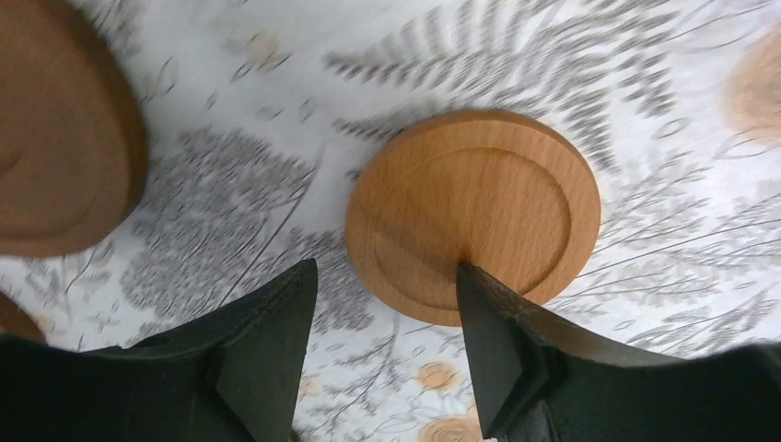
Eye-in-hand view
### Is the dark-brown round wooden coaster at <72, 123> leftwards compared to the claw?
Yep.

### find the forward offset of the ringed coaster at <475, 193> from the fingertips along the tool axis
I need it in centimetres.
1.2 cm.

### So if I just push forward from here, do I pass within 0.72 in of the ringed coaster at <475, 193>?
Nope.

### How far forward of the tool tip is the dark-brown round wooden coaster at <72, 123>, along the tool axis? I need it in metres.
0.018 m.

